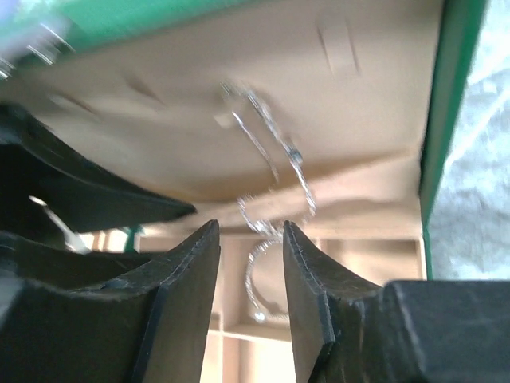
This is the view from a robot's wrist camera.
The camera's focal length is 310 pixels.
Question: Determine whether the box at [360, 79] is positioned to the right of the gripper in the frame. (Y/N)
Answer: Y

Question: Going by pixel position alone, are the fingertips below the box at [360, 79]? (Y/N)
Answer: Y

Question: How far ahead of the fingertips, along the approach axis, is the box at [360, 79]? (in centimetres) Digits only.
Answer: 2.1

